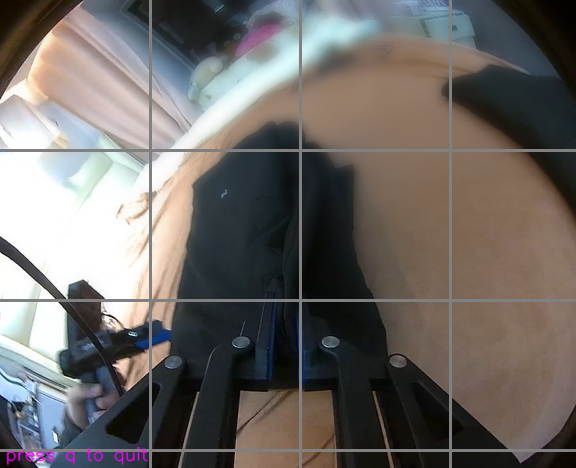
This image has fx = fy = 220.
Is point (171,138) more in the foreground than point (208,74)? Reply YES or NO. NO.
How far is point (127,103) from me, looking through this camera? 3.9 feet.
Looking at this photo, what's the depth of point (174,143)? 5.3 feet.
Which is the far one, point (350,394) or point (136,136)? Point (136,136).
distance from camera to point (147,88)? 3.8 feet.
